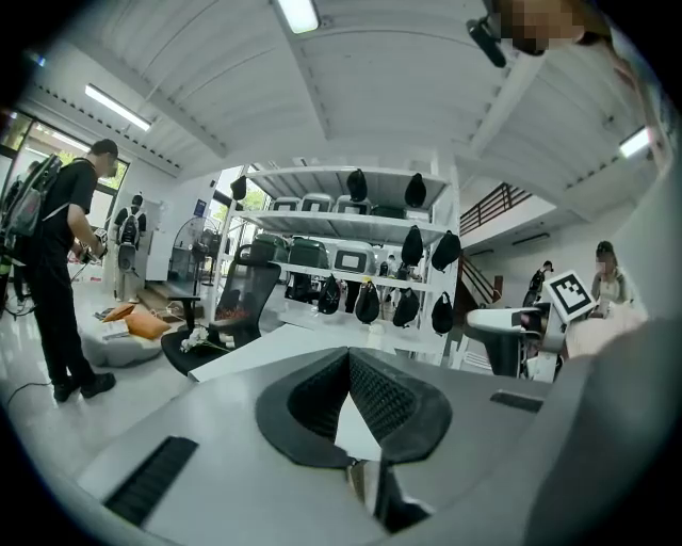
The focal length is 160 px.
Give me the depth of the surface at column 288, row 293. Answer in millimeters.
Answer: 2065mm
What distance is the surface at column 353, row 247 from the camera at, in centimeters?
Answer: 118.2cm
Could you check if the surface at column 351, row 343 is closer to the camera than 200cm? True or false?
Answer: true
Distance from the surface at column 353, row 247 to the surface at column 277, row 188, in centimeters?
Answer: 120.3cm
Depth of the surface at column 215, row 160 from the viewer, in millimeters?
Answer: 2158mm
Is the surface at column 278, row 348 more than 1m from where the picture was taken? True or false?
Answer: false
